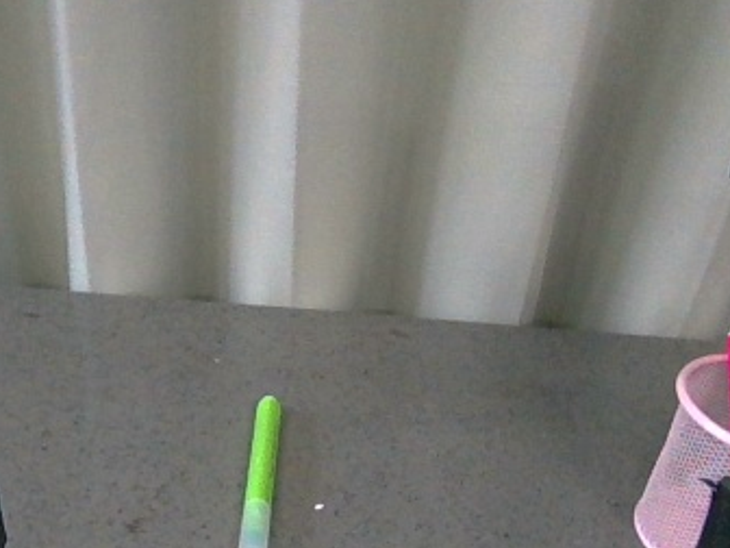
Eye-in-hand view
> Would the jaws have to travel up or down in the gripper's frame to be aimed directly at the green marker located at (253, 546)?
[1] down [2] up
[1] down
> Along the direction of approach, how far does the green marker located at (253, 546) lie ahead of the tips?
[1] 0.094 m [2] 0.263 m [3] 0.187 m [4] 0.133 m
[2] 0.263 m
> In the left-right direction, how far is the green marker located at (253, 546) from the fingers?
0.014 m left
